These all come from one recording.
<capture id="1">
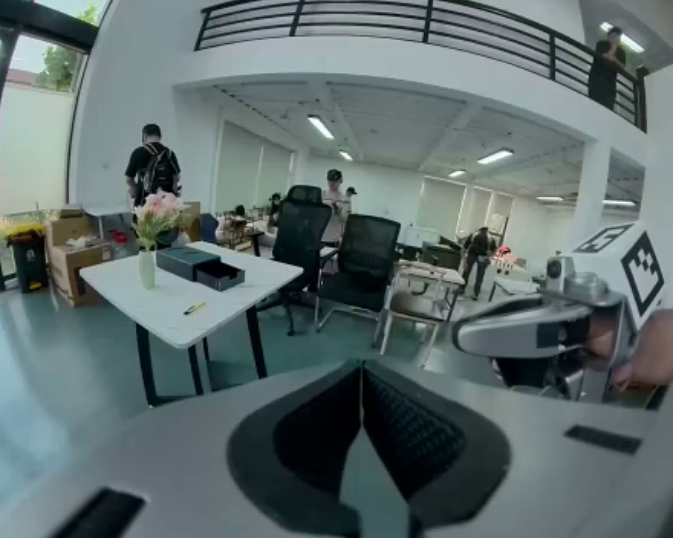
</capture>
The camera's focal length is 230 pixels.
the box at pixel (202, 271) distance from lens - 86 centimeters
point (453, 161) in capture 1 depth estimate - 428 centimeters
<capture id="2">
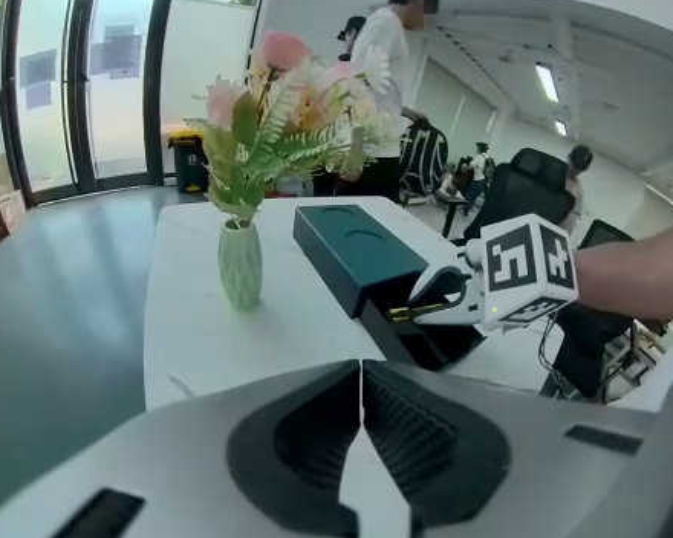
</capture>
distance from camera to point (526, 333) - 38 centimeters
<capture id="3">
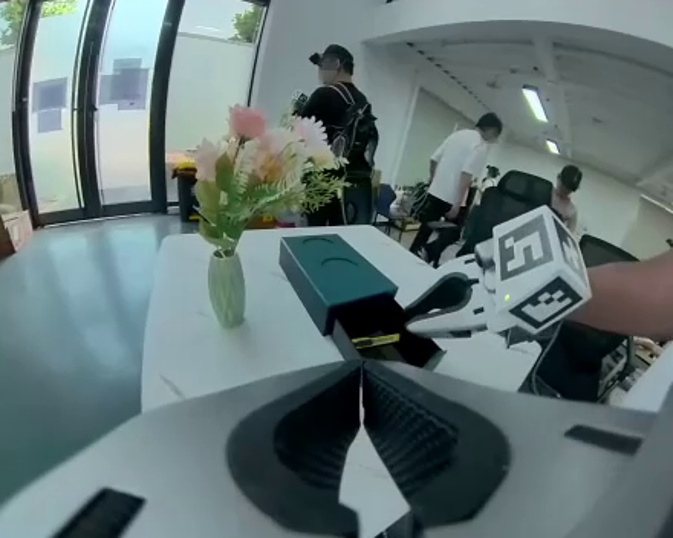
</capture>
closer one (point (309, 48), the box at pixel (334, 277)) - The box at pixel (334, 277)
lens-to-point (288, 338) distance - 38 centimeters
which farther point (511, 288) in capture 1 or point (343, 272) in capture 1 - Point (511, 288) in capture 1
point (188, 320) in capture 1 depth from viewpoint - 60 centimeters
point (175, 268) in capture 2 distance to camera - 36 centimeters
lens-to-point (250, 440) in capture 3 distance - 5 centimeters
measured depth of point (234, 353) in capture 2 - 27 centimeters
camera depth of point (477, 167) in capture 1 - 416 centimeters
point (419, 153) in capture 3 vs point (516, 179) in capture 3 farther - Point (419, 153) in capture 3
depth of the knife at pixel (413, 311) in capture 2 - 31 centimeters
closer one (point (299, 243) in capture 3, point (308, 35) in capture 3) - Point (299, 243) in capture 3
